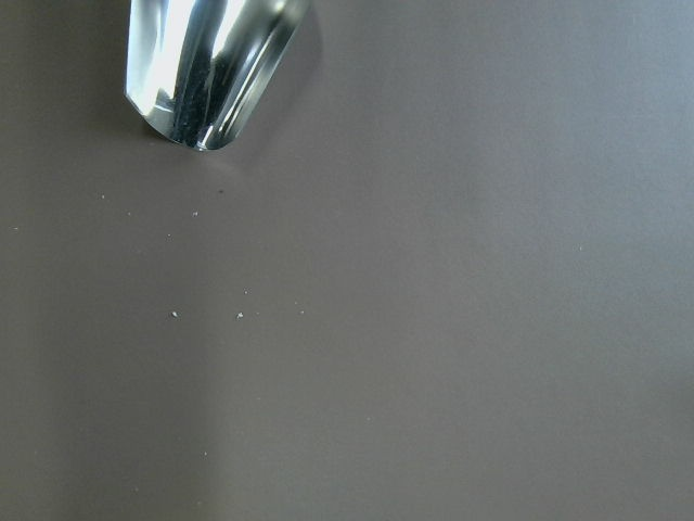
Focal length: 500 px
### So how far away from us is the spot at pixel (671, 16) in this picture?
Around 32.8 centimeters.

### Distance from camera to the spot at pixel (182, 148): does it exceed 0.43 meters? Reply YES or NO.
NO.

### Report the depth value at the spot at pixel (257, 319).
Around 30.9 centimeters.

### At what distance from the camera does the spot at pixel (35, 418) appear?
Around 29.9 centimeters.

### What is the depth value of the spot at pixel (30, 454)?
Around 29.9 centimeters.

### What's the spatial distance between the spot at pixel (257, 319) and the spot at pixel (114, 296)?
Around 8.7 centimeters.

